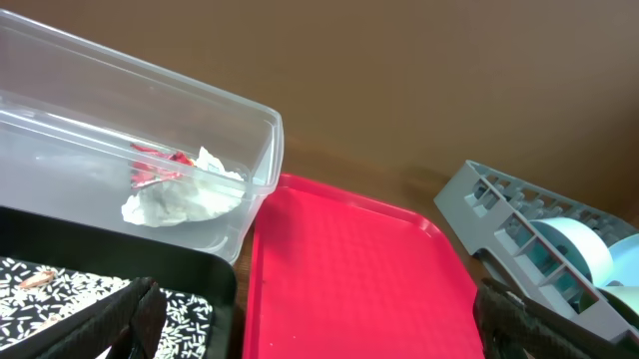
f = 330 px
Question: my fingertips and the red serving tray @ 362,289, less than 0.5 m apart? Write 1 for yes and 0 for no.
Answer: 1

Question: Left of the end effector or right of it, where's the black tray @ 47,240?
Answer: Left for the black tray @ 47,240.

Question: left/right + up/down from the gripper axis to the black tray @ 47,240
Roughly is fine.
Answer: It's 0.20 m left and 0.07 m down.

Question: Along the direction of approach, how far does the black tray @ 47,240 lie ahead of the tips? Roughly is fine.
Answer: 0.12 m forward.

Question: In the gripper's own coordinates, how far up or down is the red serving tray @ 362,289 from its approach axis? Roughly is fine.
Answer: Move the gripper 0.19 m down.

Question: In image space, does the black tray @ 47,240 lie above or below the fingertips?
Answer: In the frame, the black tray @ 47,240 is above the fingertips.

